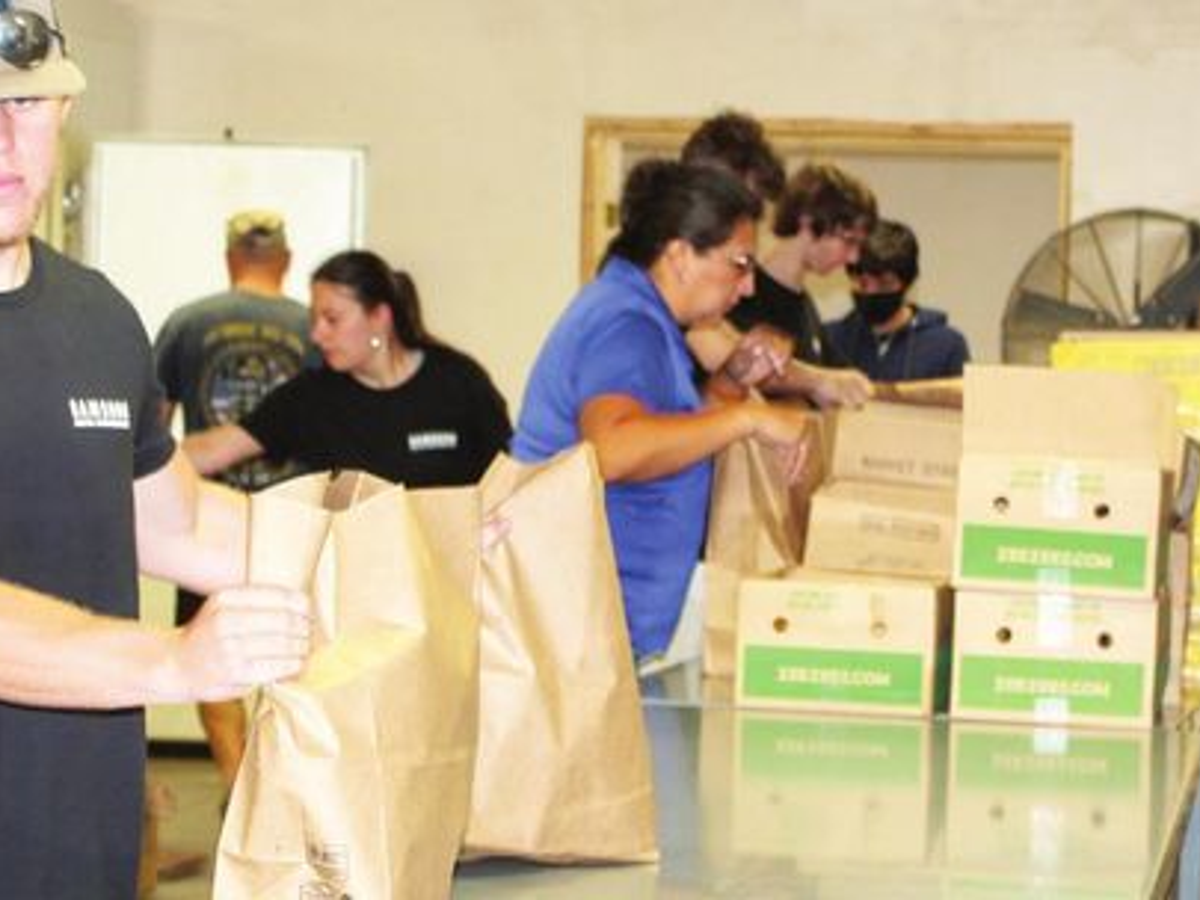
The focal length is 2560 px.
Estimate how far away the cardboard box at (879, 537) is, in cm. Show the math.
Edge pixels: (806, 524), (953, 539)
True size ≈ 21.1 cm
Apparent size = sqrt((953 - 806)^2 + (539 - 524)^2) = 148 px
Distance = focal length * true size / apparent size = 2560 * 21.1 / 148 = 365.0 cm
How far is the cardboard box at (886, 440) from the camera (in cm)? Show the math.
Edge pixels: (830, 437), (962, 450)
True size ≈ 19.4 cm
Apparent size = sqrt((962 - 830)^2 + (450 - 437)^2) = 133 px
Distance = focal length * true size / apparent size = 2560 * 19.4 / 133 = 373.4 cm
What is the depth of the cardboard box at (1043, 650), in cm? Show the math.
Edge pixels: (952, 651), (1162, 664)
True size ≈ 28.6 cm
Apparent size = sqrt((1162 - 952)^2 + (664 - 651)^2) = 210 px
Distance = focal length * true size / apparent size = 2560 * 28.6 / 210 = 348.6 cm
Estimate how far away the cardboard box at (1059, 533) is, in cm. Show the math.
Edge pixels: (956, 517), (1163, 530)
True size ≈ 28.1 cm
Apparent size = sqrt((1163 - 956)^2 + (530 - 517)^2) = 207 px
Distance = focal length * true size / apparent size = 2560 * 28.1 / 207 = 347.5 cm
